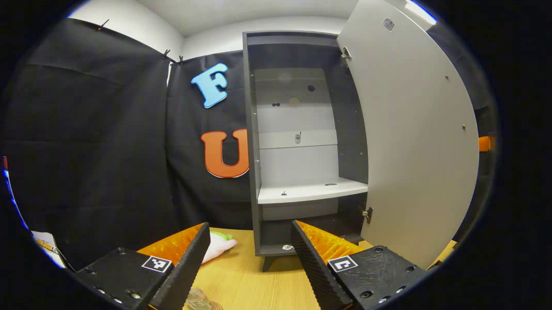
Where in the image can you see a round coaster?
[207, 308]

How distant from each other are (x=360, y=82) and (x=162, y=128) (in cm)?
100.9

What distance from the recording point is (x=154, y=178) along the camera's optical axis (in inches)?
28.75

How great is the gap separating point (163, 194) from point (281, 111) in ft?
2.719

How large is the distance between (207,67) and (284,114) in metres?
0.731

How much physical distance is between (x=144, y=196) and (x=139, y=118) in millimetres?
490

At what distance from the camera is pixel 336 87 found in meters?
0.616

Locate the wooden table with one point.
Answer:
[266,294]

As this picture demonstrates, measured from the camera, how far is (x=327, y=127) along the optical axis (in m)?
0.709

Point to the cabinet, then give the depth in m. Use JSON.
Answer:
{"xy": [305, 145], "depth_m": 0.704}

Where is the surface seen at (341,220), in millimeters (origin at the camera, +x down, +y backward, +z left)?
(301, -588, -274)

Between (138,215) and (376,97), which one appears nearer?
(376,97)

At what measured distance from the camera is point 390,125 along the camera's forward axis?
33.4 cm

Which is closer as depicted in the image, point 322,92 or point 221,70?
point 322,92

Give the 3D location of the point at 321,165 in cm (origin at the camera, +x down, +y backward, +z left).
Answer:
(5.3, -70.8, -20.1)

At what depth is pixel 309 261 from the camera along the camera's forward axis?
9.4 centimetres

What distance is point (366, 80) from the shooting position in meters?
0.389

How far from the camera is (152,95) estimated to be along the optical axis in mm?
716

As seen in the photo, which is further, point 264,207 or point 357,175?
point 264,207

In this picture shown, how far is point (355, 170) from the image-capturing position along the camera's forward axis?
1.839 feet
